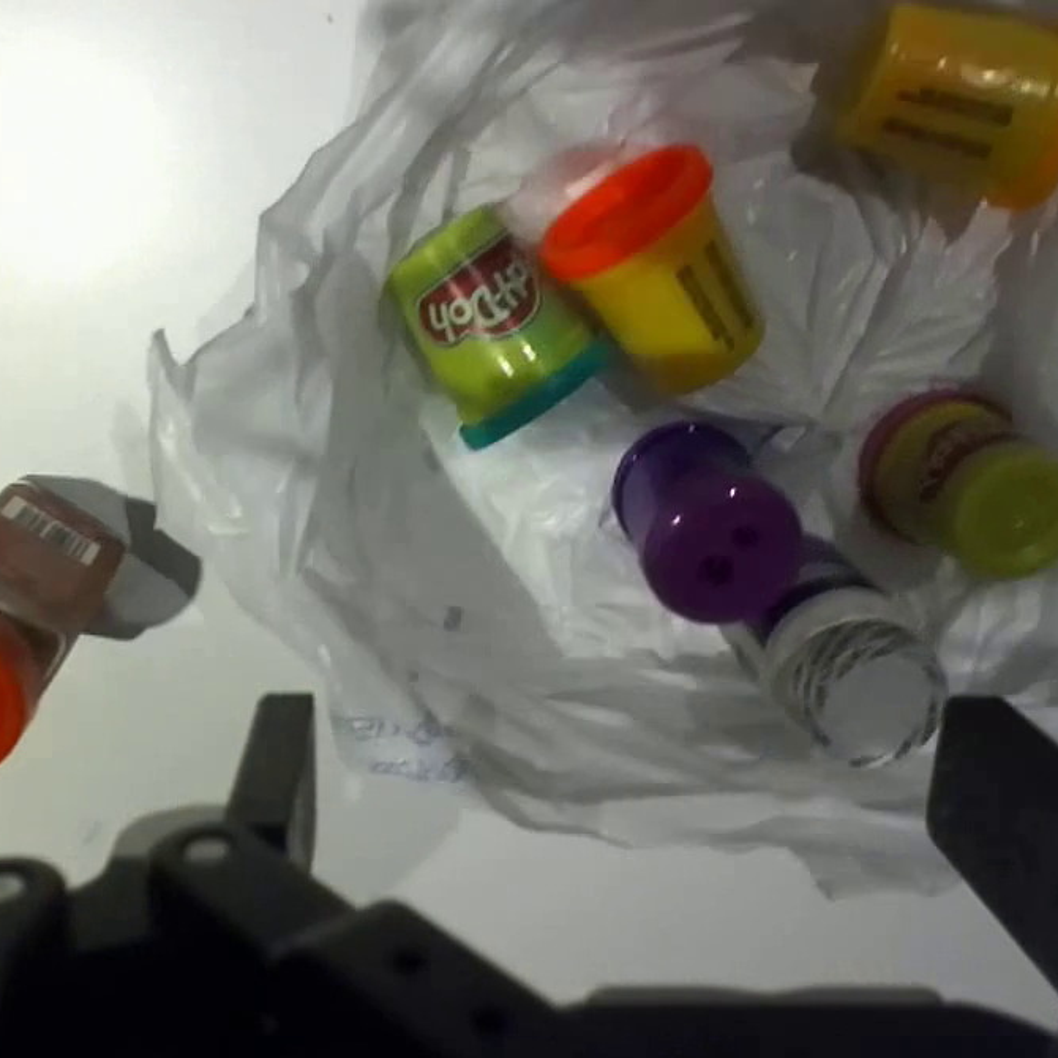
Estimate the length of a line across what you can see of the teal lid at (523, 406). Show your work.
Physical span ≈ 5.0 cm
Edge pixels: (464, 445), (613, 349)
Span in pixels = √((613 − 464)² + (445 − 349)²) = 177 px
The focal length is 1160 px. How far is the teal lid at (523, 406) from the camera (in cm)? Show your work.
Distance from the camera = focal length × physical span ÷ span in pixels = 1160 × 5.0 ÷ 177 = 32.8 cm
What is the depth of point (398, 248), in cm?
31.5
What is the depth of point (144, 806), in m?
0.416
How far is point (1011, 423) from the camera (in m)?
0.358
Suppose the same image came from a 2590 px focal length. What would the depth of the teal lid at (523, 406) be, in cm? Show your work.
Distance from the camera = focal length × physical span ÷ span in pixels = 2590 × 5.0 ÷ 177 = 73.2 cm
